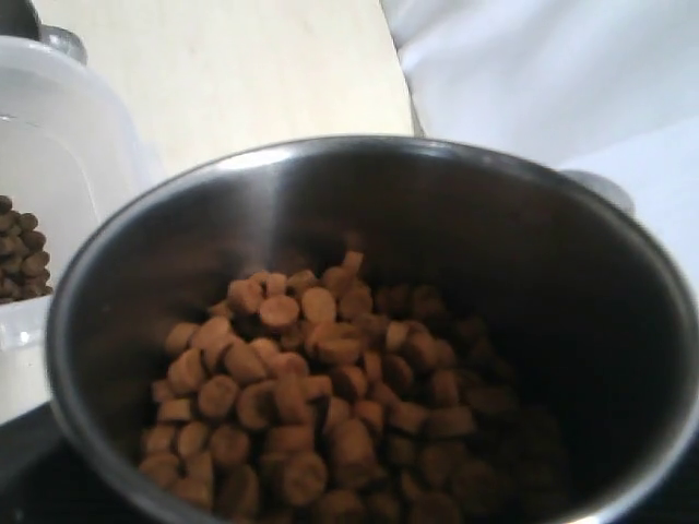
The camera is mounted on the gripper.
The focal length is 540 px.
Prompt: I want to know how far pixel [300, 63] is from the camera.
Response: 46.9 centimetres.

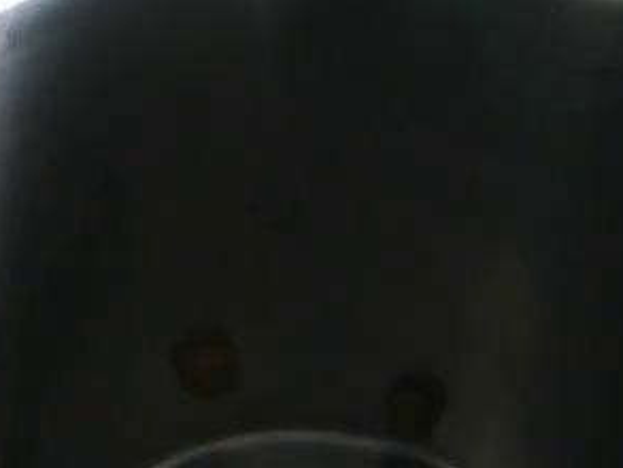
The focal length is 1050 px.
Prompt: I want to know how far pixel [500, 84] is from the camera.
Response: 10.7 centimetres.

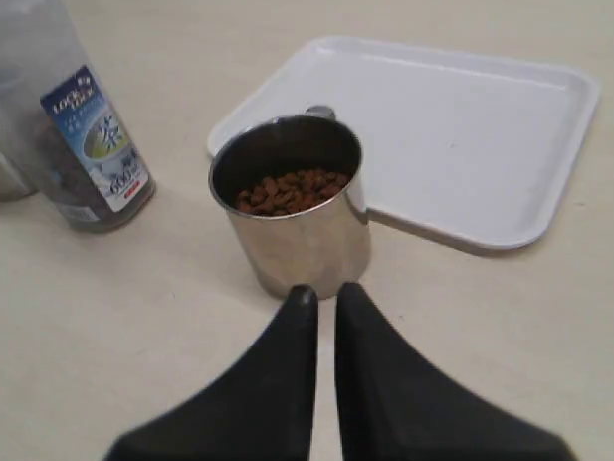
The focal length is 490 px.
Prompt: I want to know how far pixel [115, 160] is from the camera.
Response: 32.4 centimetres.

